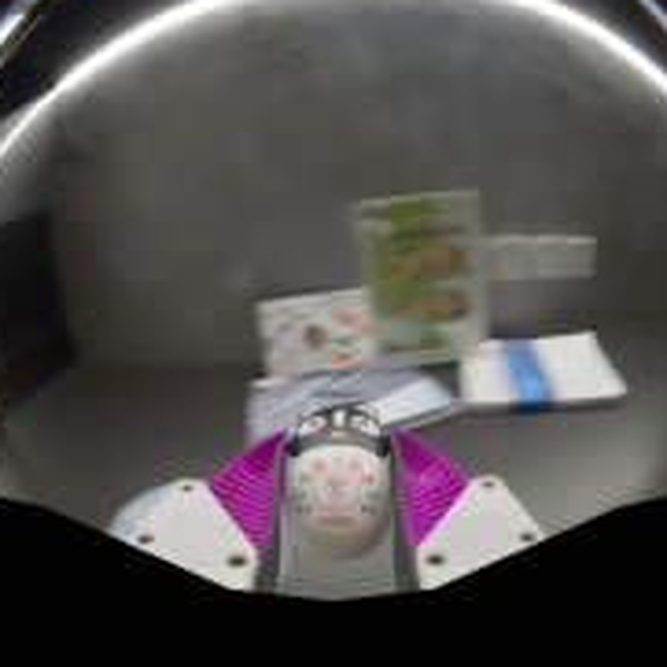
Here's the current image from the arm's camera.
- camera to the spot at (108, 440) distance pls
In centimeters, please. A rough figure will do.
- It's roughly 45 centimeters from the lens.
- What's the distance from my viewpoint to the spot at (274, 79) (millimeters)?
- About 495 millimeters.
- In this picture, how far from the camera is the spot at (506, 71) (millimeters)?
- About 433 millimeters.
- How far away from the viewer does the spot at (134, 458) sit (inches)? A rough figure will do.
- Its depth is about 16 inches.
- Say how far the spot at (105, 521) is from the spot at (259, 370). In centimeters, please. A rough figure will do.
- Around 46 centimeters, point to point.
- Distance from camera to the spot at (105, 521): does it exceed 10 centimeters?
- Yes
